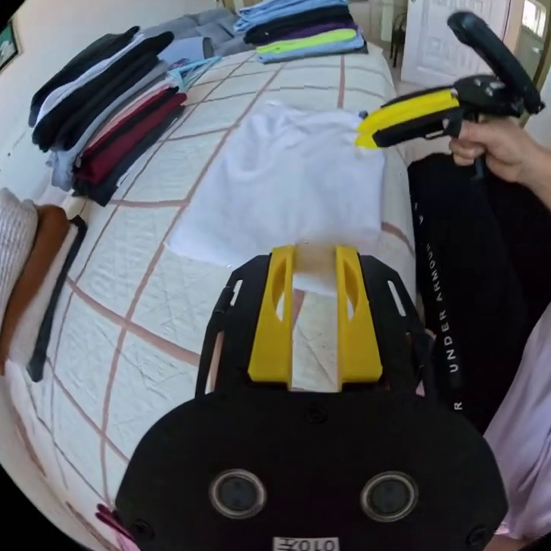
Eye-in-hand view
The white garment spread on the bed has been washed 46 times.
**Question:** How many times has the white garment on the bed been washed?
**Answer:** 46 times

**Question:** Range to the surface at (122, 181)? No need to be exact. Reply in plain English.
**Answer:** About 41 cm.

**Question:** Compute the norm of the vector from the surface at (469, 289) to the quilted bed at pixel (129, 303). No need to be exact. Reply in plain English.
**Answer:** roughly 47 cm

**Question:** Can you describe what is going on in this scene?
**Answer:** A white garment is spread out on a bed with a pale quilted cover, and stacks of folded clothes sit around it. Your black and yellow gripper is in the foreground, and a person's hand on the right holds a similar yellow and black gripper near the white garment. Dark fabric with white lettering hangs beside the bed on the right.

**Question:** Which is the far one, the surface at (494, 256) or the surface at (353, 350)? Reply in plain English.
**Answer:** The surface at (494, 256), it's more distant.

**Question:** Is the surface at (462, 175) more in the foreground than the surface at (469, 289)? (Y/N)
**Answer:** N

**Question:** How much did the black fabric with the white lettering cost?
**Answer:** I can't tell its price from the photo.

